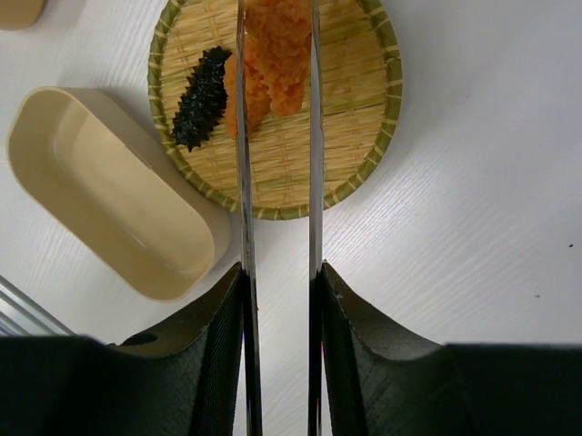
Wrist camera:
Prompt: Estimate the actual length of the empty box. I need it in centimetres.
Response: 19.2 cm.

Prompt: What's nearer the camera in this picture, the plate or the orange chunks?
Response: The orange chunks.

